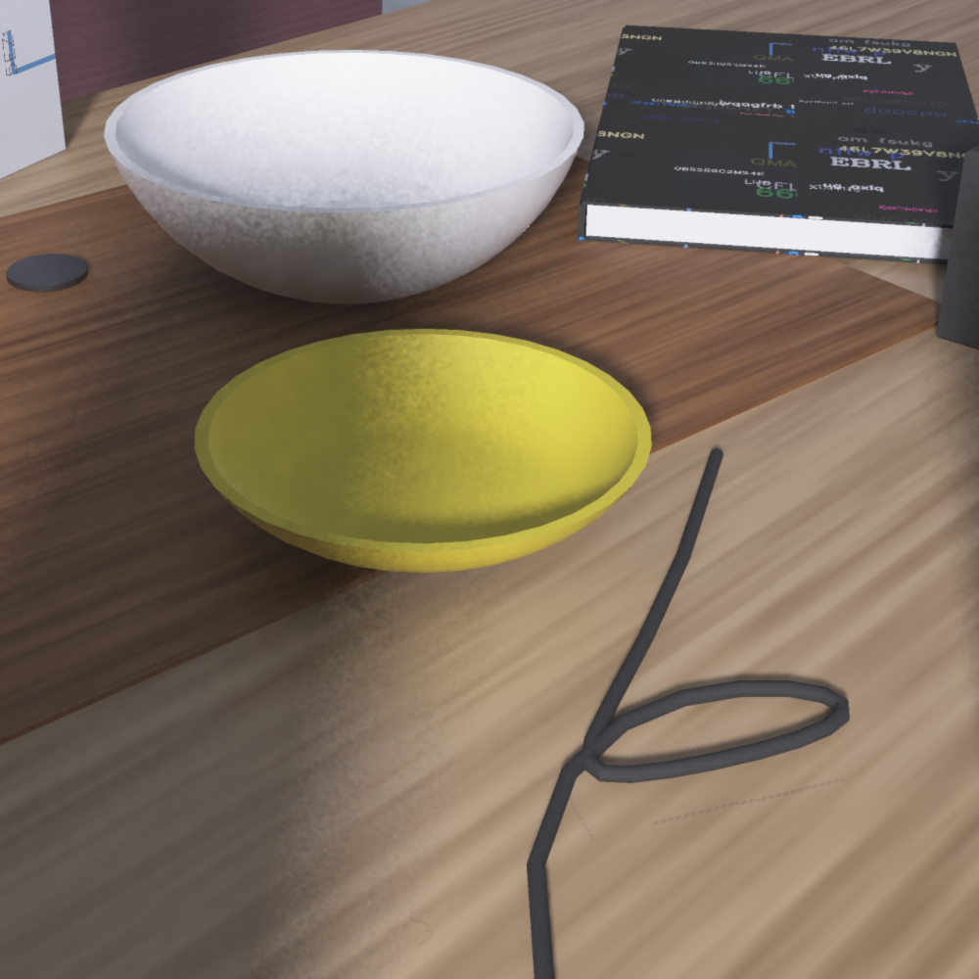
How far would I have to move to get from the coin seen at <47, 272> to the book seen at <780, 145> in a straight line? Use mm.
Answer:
It's about 237mm.
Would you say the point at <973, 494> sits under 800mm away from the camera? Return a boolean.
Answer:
true
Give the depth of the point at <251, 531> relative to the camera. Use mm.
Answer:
Around 398mm.
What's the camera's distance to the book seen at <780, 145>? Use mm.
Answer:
Around 580mm.
